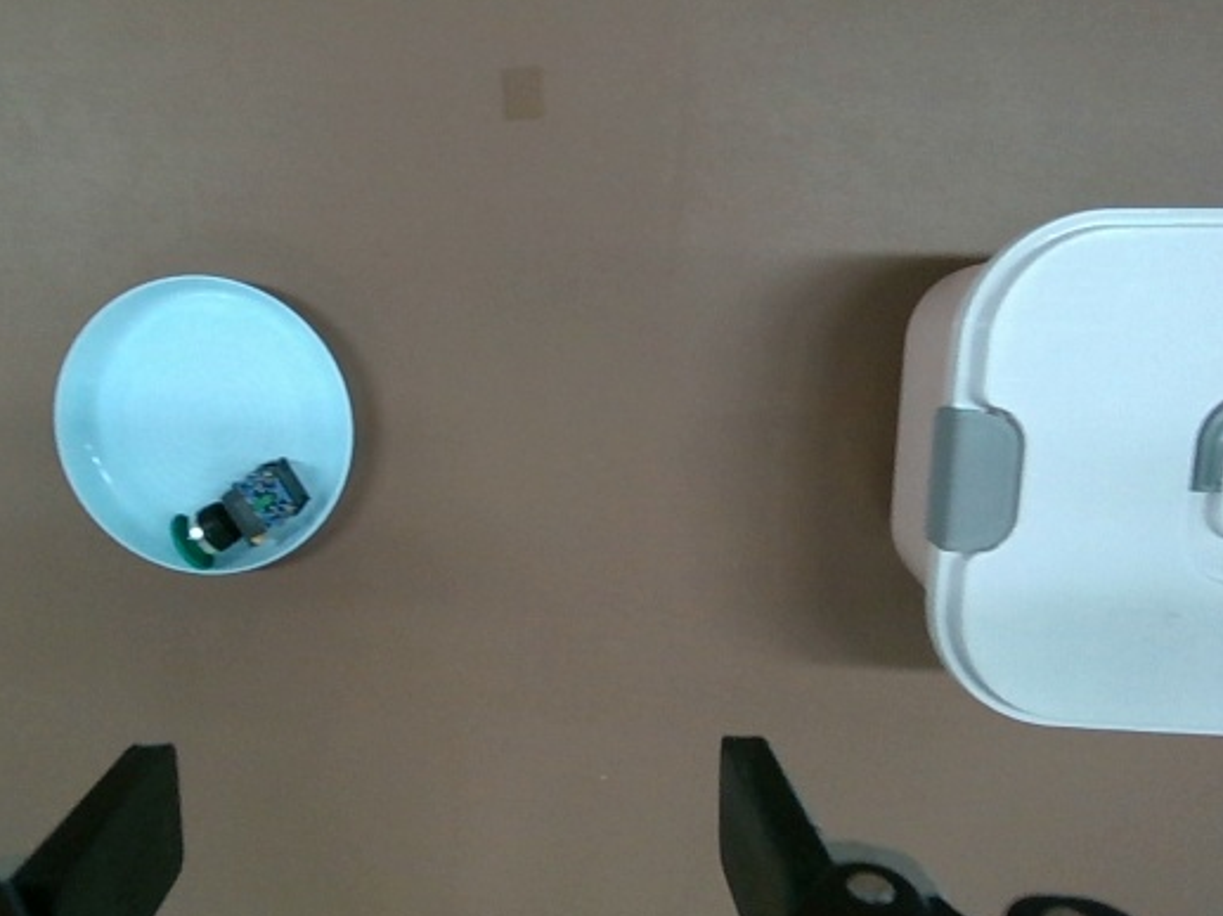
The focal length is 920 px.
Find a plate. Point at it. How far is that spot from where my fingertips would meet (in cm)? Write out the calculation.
Where the fingertips would meet: pixel (456, 756), depth ≈ 16.4 cm
Plate: pixel (199, 382), depth ≈ 57.5 cm
Ahead = object depth − fingertip depth = 57.5 − 16.4 = 41.1 cm
Right of the fingertips ≈ -18.7 cm
Down from the fingertips ≈ -8.0 cm
Straight-line distance = √(ahead² + right² + down²) = √(41.1² + (-18.7)² + (-8.0)²) = 45.9 cm
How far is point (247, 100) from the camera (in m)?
0.550
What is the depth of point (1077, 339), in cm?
39.6
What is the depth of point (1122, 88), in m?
0.522
